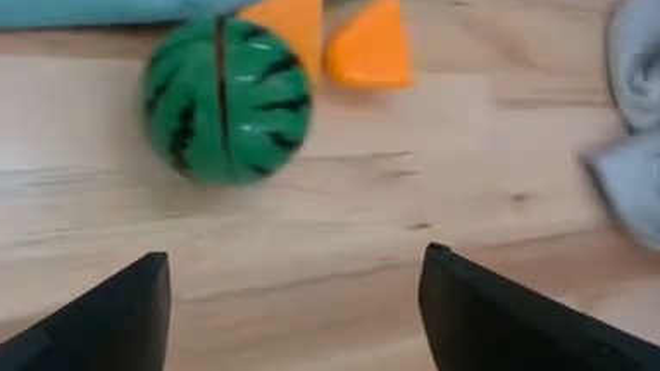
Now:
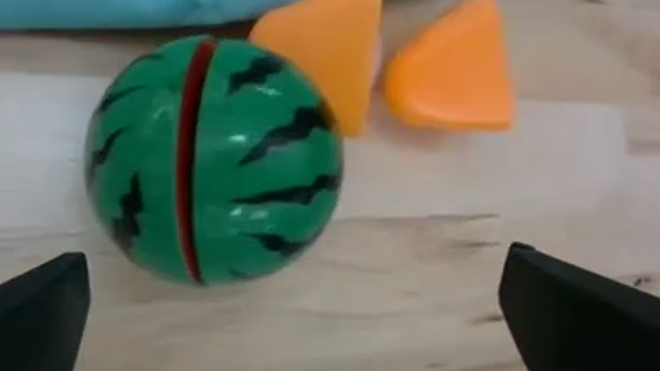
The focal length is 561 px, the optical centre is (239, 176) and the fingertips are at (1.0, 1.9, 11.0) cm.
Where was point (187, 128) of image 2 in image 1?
[216, 69]
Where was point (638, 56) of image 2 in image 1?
[494, 41]
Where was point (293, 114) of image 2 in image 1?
[280, 60]
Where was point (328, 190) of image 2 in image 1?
[308, 107]
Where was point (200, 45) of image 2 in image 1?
[217, 19]
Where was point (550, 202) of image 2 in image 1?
[448, 143]
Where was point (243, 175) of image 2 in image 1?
[257, 91]
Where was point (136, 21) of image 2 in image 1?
[152, 16]
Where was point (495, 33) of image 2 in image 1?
[398, 20]
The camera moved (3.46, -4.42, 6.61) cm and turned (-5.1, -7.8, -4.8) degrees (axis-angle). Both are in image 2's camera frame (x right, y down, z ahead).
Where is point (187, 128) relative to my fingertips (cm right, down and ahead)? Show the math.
In image 1: (216, 69)
Lens distortion: small
With the camera's turn undone = (216, 69) rotated by (5.1, 7.8, 4.8) degrees = (304, 17)
Disparity in x = 304 − 187 = 117 px
Pixels from centre = 304 − 239 = 65 px
Depth = (focal length × move right − pixels from centre × move ahead) / disparity = (561 × 3.46 − 65 × 6.61) / 117 = (1941.06 − 429.65) / 117 = 1511.41 / 117 = 12.9 cm
Right of the camera = (x − centre x) × depth / focal length = (187 − 239) × 12.9 / 561 = -1.2 cm
Down from the camera = (y − centre y) × depth / focal length = (128 − 176) × 12.9 / 561 = -1.1 cm
From the fingertips = (right, down, depth) − fingertips = (-1.2, -1.1, 12.9) − (1.0, 1.9, 11.0) = (-2.2, -3.0, 1.9) cm
Between the fingers? no
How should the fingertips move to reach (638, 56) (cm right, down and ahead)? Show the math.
In image 1: (494, 41)
Lens distortion: small
With the camera's turn undone = (494, 41) rotated by (5.1, 7.8, 4.8) degrees = (615, 2)
Disparity in y = 2 − 56 = -54 px
Pixels from centre = 2 − 176 = -174 px
Depth = (focal length × move down − pixels from centre × move ahead) / disparity = (561 × (-4.42) − (-174) × 6.61) / (-54) = (-2479.62 − (-1150.14)) / (-54) = -1329.48 / (-54) = 24.6 cm
Right of the camera ≈ 17.7 cm
Down from the camera ≈ -5.3 cm
From the fingertips = (right, down, depth) − fingertips = (17.7, -5.3, 24.6) − (1.0, 1.9, 11.0) = (16.7, -7.2, 13.6) cm
Between the fingers? no
